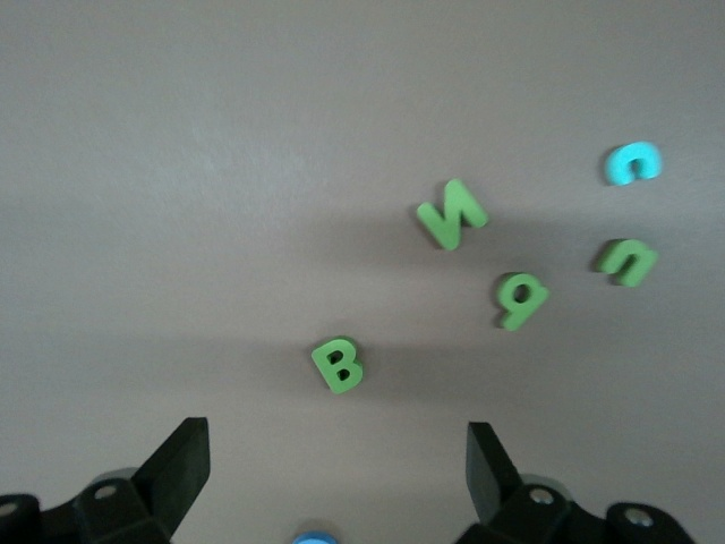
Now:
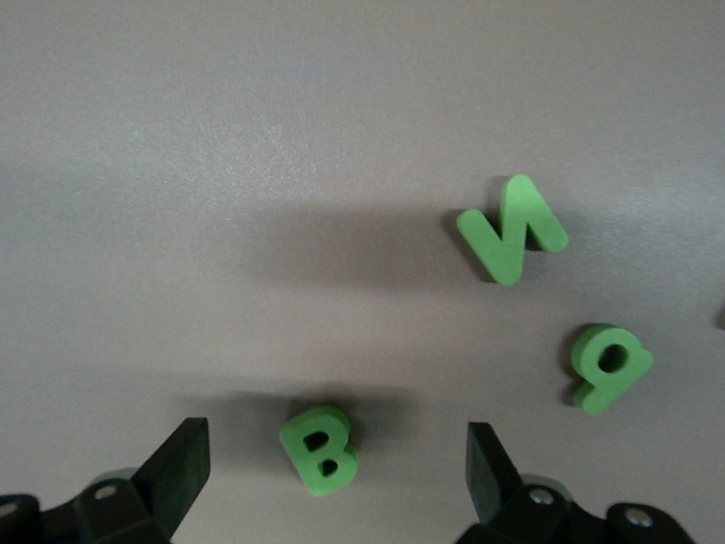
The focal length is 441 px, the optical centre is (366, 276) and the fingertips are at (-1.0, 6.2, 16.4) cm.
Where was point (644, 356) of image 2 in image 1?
[542, 291]
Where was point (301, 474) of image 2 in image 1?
[326, 379]
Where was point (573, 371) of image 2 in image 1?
[498, 304]
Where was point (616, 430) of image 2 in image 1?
[531, 341]
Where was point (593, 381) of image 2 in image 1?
[511, 309]
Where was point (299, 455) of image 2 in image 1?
[324, 367]
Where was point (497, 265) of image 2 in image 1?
[444, 238]
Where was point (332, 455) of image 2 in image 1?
[345, 366]
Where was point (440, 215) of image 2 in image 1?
[405, 208]
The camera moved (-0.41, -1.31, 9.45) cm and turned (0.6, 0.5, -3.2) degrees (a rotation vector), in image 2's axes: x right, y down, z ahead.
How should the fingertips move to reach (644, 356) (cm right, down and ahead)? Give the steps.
In image 1: (542, 291)
Lens distortion: small
With the camera's turn undone = (542, 291) rotated by (-0.6, -0.5, 3.2) degrees = (536, 305)
Parallax in x = 536 − 644 = -108 px
Pixels from centre = 536 − 366 = 170 px
Depth = (focal length × move right − pixels from centre × move ahead) ÷ parallax = (441 × (-0.41) − 170 × 9.45) ÷ (-108) = (-180.81 − 1606.5) ÷ (-108) = -1787.31 ÷ (-108) = 16.5 cm
Right of the camera = (x − centre x) × depth ÷ focal length = (644 − 366) × 16.5 ÷ 441 = 10.4 cm
Down from the camera = (y − centre y) × depth ÷ focal length = (356 − 276) × 16.5 ÷ 441 = 3.0 cm
From the fingertips = (right, down, depth) − fingertips = (10.4, 3.0, 16.5) − (-1.0, 6.2, 16.4) = (11.4, -3.2, 0.1) cm
If I closed now, would that point be between the fingertips? no
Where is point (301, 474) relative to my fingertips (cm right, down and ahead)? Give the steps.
In image 1: (326, 379)
Lens distortion: small
With the camera's turn undone = (326, 379) rotated by (-0.6, -0.5, 3.2) degrees = (316, 381)
Parallax in y = 381 − 474 = -93 px
Pixels from centre = 381 − 276 = 105 px
Depth = (focal length × move down − pixels from centre × move ahead) ÷ parallax = (441 × (-1.31) − 105 × 9.45) ÷ (-93) = (-577.71 − 992.25) ÷ (-93) = -1569.96 ÷ (-93) = 16.9 cm
Right of the camera = (x − centre x) × depth ÷ focal length = (301 − 366) × 16.9 ÷ 441 = -2.5 cm
Down from the camera = (y − centre y) × depth ÷ focal length = (474 − 276) × 16.9 ÷ 441 = 7.6 cm
From the fingertips = (right, down, depth) − fingertips = (-2.5, 7.6, 16.9) − (-1.0, 6.2, 16.4) = (-1.5, 1.4, 0.5) cm
If I closed now, would that point be between the fingertips? maybe
